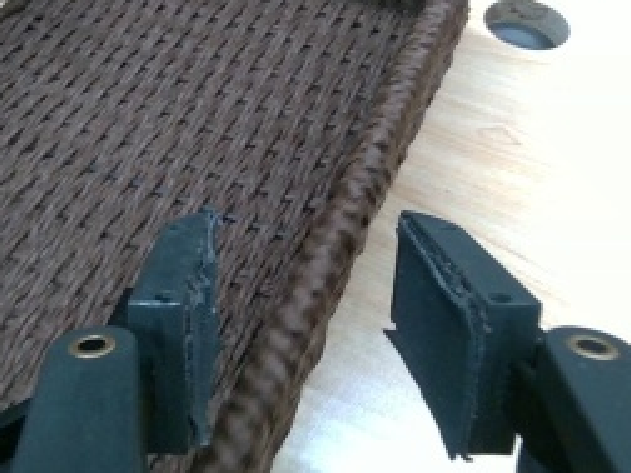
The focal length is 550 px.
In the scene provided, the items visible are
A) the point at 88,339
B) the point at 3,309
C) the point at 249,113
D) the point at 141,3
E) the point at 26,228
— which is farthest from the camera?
the point at 141,3

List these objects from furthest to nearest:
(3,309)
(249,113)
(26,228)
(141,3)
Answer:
1. (141,3)
2. (249,113)
3. (26,228)
4. (3,309)

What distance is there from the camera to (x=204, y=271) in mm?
85

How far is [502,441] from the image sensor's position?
8.0 centimetres

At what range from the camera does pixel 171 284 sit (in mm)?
74

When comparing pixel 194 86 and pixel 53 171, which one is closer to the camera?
pixel 53 171

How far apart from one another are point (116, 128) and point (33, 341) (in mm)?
111

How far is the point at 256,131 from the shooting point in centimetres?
26.6

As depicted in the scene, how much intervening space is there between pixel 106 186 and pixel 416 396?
15.5 centimetres

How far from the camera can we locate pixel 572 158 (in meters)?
0.28

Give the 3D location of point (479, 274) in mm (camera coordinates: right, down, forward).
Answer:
(23, 5, 82)

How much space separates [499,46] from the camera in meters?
0.32

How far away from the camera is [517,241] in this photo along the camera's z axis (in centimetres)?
24.9

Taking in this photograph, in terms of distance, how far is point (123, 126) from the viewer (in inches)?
10.06

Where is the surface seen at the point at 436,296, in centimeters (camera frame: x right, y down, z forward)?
(1.8, 0.9, 8.6)

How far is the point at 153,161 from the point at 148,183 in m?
0.01

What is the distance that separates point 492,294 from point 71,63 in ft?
0.89

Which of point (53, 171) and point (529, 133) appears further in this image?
point (529, 133)

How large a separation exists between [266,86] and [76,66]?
0.334ft

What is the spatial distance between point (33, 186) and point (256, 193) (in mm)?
100

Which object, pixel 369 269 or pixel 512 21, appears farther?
pixel 512 21

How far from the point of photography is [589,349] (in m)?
0.07

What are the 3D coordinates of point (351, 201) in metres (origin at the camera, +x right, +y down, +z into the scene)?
(0.007, -0.007, 0.112)
